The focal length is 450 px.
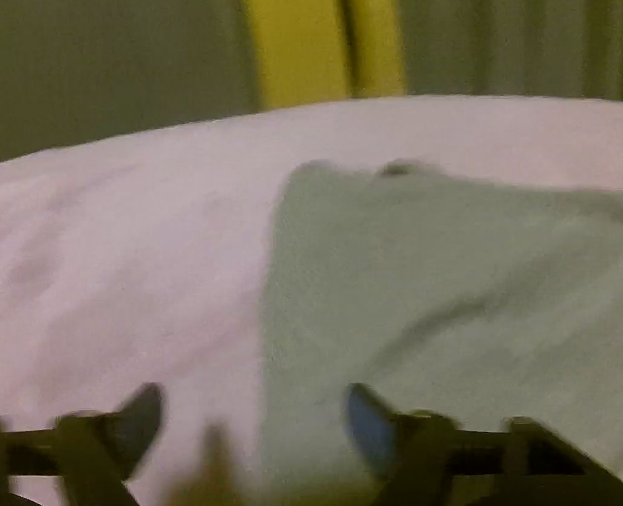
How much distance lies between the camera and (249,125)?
1.334 feet

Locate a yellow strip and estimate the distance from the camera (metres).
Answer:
[288, 3], 0.922 metres

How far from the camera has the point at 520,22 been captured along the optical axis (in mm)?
957

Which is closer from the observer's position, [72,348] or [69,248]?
[72,348]

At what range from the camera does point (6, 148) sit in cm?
112.0

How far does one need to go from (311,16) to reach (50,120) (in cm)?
75.3

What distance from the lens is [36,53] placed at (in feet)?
3.080

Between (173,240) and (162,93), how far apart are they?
899 mm

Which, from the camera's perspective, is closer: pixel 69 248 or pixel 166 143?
pixel 69 248

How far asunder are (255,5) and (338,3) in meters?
0.186

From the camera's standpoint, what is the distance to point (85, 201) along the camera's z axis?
343mm

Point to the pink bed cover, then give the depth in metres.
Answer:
[39,276], 0.285 metres

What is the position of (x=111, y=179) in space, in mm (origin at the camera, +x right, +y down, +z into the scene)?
(-170, -66, 363)

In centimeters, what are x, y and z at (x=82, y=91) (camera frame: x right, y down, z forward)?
(-58.1, -43.4, 103.0)

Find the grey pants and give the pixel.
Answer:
(464, 307)

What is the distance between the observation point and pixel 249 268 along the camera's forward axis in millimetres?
271

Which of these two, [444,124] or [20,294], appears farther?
[444,124]

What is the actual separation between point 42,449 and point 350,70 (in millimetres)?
1121

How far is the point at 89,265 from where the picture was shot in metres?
0.288

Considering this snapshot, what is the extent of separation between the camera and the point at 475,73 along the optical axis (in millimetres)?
1063
